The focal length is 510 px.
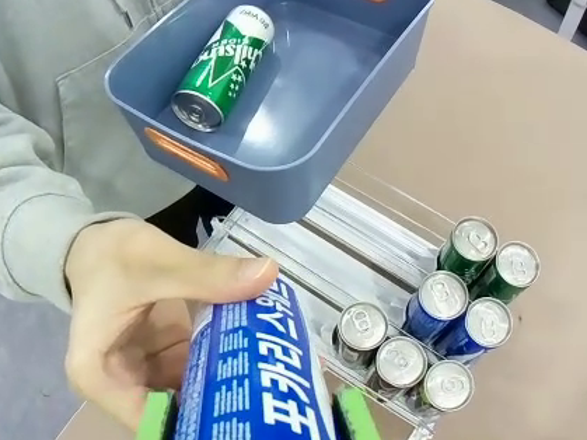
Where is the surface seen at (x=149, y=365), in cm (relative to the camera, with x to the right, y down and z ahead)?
(-7.5, 7.5, 24.6)

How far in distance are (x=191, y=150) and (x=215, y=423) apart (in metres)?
0.280

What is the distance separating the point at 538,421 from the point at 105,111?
2.095 ft

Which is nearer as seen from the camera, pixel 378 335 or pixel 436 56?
pixel 378 335

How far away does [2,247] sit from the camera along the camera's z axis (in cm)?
28.7

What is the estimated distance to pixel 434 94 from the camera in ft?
2.554

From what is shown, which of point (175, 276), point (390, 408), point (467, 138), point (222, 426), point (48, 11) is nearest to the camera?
point (222, 426)

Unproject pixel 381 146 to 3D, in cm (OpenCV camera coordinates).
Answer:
(13.2, -11.0, 73.9)

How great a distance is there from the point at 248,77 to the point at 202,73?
65 mm

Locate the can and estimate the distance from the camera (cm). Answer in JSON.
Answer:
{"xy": [255, 411], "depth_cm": 11.1}

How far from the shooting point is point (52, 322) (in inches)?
61.23

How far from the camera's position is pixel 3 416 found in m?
1.398

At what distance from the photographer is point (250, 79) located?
477 millimetres

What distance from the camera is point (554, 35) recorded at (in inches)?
33.23

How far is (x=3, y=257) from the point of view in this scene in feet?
0.940

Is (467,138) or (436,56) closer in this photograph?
(467,138)

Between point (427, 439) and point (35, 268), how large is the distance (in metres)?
0.483

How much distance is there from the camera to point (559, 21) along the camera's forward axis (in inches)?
84.65
